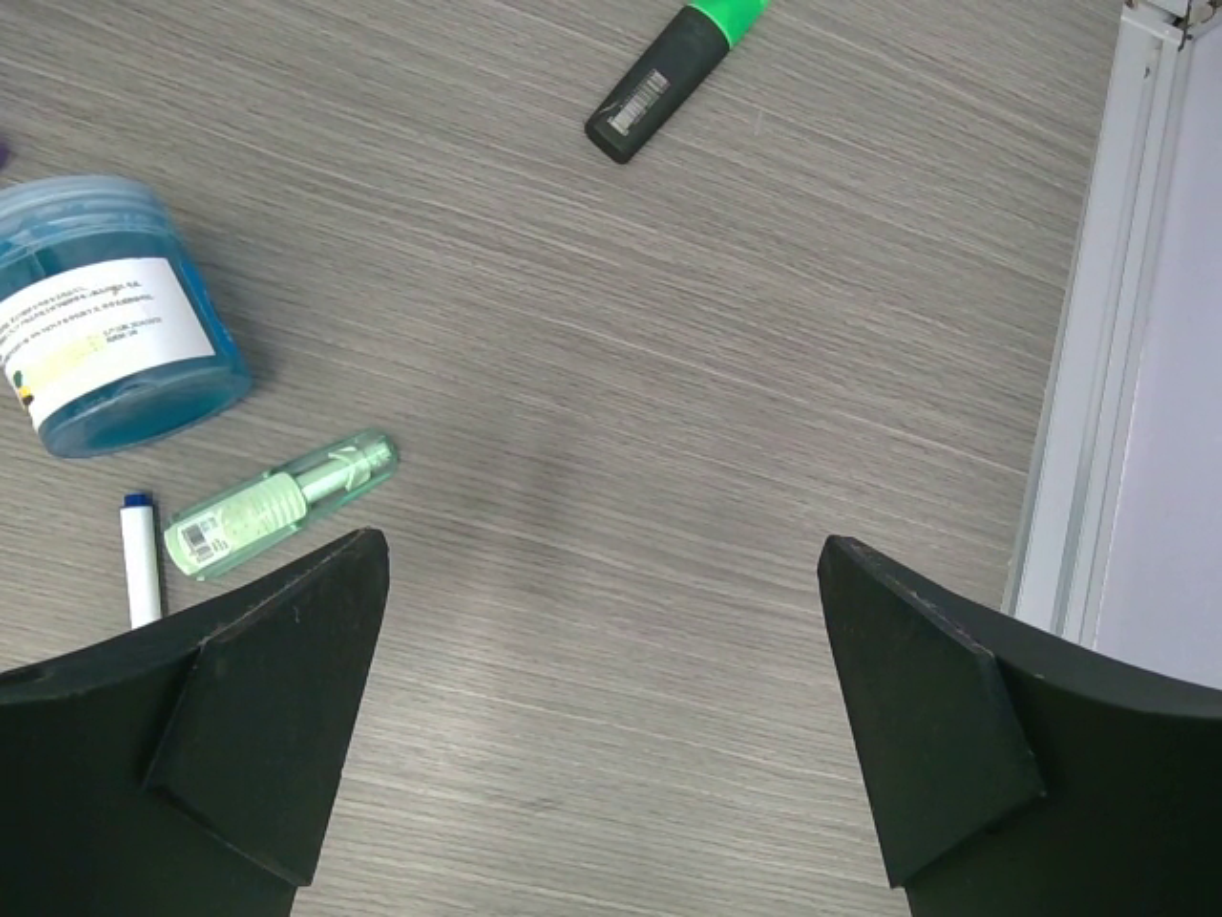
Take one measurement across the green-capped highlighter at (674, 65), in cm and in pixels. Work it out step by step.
Actual span ~ 2.5 cm
Endpoints: (652, 45), (696, 85)
Apparent span = sqrt((696 - 652)**2 + (85 - 45)**2) = 59 px
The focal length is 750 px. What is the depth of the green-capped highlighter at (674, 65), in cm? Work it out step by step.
Depth = focal length * actual span / apparent span = 750 * 2.5 / 59 = 31.8 cm
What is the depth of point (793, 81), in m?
0.350
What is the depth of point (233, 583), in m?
0.281
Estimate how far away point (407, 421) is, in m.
0.299
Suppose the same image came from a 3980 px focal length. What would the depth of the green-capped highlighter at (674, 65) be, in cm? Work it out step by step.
Depth = focal length * actual span / apparent span = 3980 * 2.5 / 59 = 168.6 cm
